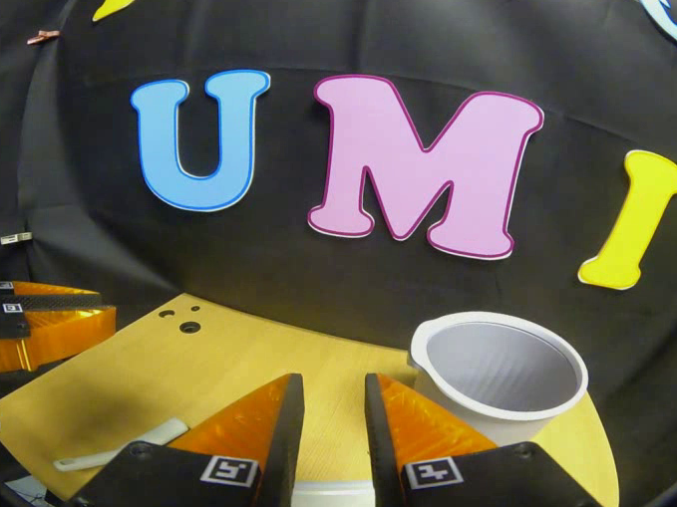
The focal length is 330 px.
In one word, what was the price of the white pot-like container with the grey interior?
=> Unknown
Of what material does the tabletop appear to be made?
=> Wood or wood-effect board
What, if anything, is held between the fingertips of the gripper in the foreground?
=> Nothing appears to be held between the gripper's fingertips.
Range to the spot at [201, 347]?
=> 0.63 m
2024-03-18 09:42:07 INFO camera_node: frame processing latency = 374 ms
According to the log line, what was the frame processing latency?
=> 374 ms
